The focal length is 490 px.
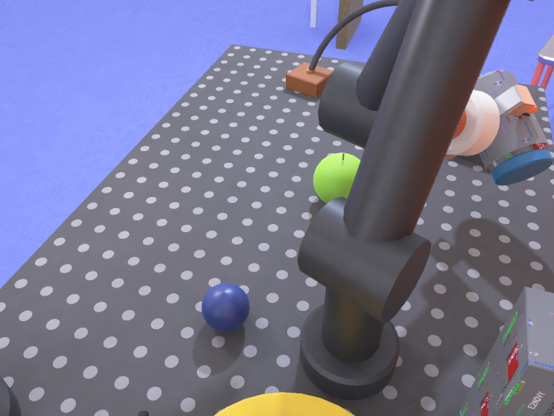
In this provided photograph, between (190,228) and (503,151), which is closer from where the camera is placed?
(503,151)

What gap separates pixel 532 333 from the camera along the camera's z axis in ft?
0.997

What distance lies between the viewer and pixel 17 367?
0.482 meters

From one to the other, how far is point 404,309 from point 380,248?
0.681 ft

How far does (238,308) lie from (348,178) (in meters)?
0.226

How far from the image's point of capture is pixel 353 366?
44.2cm

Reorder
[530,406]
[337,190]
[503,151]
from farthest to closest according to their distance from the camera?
[337,190], [503,151], [530,406]

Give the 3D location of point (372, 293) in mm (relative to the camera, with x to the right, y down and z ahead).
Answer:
(69, 61, 350)

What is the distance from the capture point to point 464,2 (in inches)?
11.50

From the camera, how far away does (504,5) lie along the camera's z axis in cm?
29.9

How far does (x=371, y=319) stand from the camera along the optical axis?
0.401 metres

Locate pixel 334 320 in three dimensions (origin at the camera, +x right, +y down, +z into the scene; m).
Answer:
(0.049, 0.097, 0.417)

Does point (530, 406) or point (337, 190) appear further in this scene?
point (337, 190)

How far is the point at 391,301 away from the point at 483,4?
0.205m

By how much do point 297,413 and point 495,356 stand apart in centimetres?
17.3

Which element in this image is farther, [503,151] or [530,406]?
[503,151]

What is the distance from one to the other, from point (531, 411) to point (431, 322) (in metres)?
0.202

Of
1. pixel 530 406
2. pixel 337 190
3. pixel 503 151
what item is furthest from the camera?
pixel 337 190

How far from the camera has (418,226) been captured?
2.057ft

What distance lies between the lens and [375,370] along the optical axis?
43.9 cm

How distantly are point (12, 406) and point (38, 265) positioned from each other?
0.196 metres

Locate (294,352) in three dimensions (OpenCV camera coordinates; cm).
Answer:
(1.7, 14.7, 49.2)

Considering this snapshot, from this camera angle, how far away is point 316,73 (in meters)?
0.884
